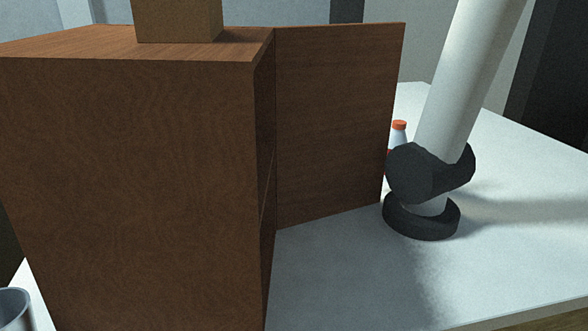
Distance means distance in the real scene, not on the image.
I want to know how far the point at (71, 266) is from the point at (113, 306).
Around 66 mm.

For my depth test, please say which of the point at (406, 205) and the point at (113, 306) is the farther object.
That would be the point at (406, 205).

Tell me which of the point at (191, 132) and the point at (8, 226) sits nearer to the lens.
That's the point at (191, 132).

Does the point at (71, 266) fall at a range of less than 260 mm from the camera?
No

